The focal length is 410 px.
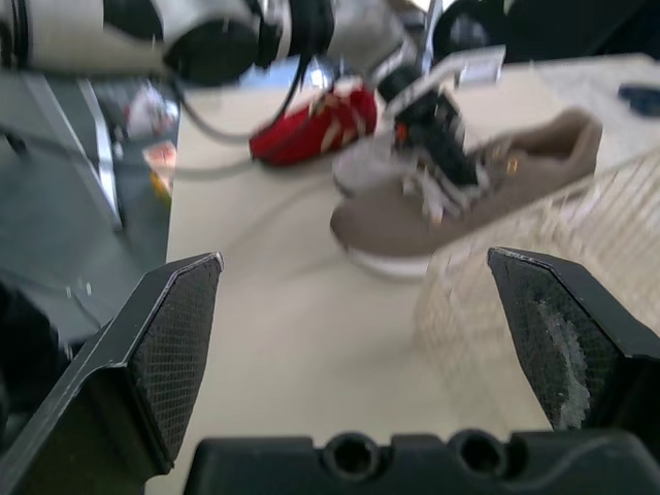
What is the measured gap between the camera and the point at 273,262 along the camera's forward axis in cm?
38.9

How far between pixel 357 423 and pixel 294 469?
10.30 inches

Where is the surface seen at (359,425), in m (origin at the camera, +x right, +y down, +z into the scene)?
(0.019, 0.127, 0.286)

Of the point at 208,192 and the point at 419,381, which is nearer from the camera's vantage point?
the point at 419,381

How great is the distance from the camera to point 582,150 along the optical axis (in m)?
0.352

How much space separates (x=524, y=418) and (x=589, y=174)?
225 millimetres

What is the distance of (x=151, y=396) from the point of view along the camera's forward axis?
2.52 inches

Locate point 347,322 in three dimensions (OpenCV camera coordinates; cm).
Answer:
(1.2, 6.4, 34.3)

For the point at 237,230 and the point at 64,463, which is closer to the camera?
the point at 64,463

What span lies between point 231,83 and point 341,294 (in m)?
0.198

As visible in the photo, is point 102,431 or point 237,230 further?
point 237,230

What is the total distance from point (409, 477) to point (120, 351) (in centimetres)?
4.5

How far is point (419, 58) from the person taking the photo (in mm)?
379

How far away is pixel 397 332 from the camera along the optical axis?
0.336m

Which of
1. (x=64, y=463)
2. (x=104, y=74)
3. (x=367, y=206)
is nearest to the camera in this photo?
(x=64, y=463)

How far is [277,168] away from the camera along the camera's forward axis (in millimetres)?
487

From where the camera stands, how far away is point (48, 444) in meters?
0.052

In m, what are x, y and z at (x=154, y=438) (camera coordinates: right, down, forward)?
(-0.030, 0.032, 0.066)

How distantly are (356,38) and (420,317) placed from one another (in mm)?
249

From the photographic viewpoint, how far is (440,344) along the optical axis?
327 mm

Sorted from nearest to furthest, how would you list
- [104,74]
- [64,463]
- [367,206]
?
[64,463] < [104,74] < [367,206]

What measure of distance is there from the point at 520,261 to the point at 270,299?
0.960ft

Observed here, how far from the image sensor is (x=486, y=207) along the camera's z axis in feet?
1.151
